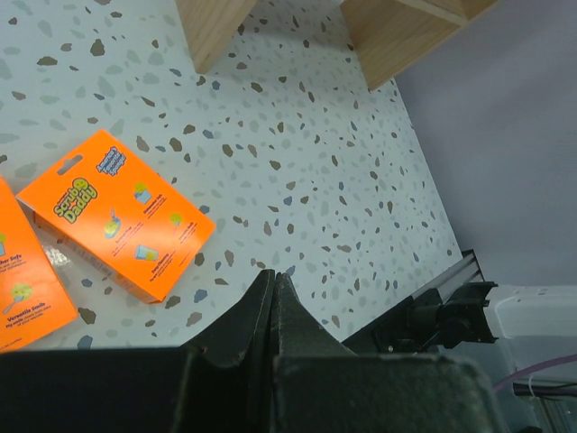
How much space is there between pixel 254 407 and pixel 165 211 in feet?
1.065

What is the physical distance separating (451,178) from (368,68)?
30.6cm

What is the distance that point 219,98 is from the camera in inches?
19.34

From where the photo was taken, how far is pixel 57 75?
14.64 inches

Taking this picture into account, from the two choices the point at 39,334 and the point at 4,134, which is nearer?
the point at 39,334

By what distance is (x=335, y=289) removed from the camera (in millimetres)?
529

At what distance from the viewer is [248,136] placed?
19.84 inches

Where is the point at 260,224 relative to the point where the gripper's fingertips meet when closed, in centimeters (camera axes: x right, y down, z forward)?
(-3.8, -1.8, 32.9)

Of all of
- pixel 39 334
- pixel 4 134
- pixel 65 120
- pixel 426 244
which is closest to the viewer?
pixel 39 334

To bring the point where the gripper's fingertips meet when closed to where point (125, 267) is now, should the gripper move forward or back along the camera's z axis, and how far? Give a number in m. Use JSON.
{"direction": "forward", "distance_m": 0.175}

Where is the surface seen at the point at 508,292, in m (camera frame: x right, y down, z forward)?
(0.290, 0.099, 0.473)

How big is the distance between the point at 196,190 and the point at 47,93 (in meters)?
0.181

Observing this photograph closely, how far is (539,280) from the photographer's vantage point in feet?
2.328

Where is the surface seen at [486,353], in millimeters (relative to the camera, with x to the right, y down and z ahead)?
(398, 276, 720)

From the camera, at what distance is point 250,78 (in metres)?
0.536

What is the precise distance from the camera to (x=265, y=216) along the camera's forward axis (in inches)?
19.18

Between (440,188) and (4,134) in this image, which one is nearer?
(4,134)

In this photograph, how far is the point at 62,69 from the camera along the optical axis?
37.7cm

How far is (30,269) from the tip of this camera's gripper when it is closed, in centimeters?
24.4

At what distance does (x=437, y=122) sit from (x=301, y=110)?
37.0 centimetres

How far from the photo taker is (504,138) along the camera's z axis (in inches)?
27.35

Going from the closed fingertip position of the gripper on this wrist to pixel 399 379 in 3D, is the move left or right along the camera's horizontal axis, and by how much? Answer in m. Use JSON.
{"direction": "right", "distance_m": 0.018}

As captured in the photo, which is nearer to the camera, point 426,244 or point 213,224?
point 213,224

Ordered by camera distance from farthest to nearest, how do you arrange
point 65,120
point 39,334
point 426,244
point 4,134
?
1. point 426,244
2. point 65,120
3. point 4,134
4. point 39,334

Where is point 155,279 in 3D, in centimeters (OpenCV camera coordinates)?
(-13.3, 5.7, 33.6)

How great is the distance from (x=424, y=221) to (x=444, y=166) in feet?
0.539

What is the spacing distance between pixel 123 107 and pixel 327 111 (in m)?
0.346
